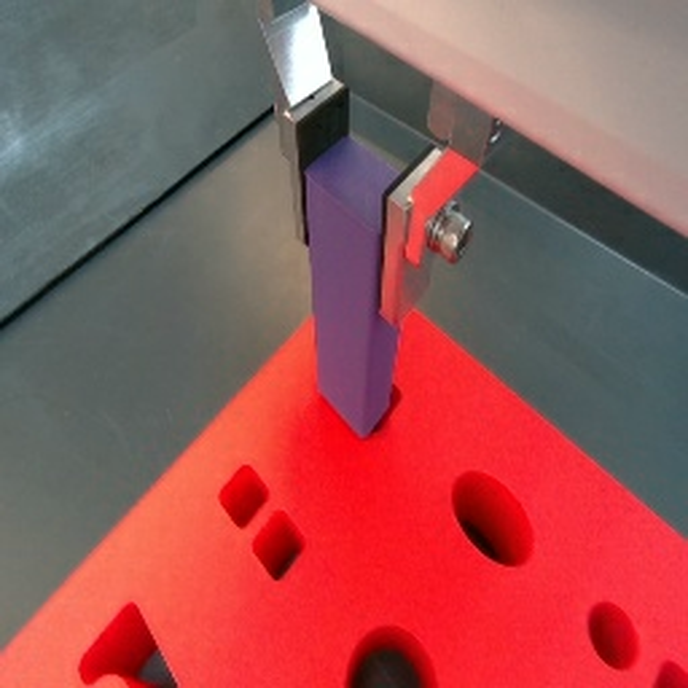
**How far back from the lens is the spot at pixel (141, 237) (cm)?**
34.7

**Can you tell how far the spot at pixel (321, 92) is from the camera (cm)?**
12.6

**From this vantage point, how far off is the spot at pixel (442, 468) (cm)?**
19.4

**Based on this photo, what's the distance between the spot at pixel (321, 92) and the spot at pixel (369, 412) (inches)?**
4.0

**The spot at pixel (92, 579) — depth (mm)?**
181

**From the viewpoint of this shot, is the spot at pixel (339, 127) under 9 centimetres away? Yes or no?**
no

